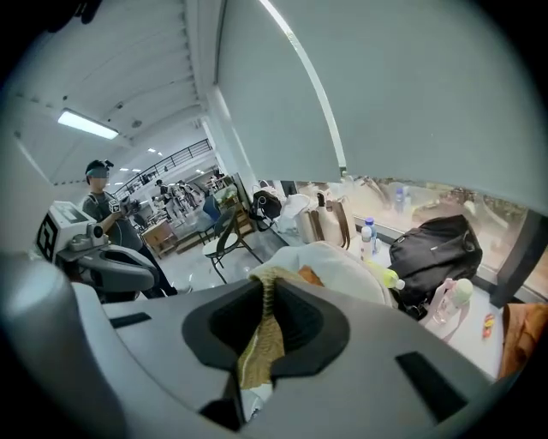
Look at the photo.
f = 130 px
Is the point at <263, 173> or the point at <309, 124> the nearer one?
point at <309, 124>
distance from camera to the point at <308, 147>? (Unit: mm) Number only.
700
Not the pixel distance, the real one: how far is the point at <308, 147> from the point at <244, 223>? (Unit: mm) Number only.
1838
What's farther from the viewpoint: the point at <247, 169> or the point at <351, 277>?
point at <247, 169>
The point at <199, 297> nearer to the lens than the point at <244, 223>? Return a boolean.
true
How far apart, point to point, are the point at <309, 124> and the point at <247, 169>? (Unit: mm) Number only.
1659
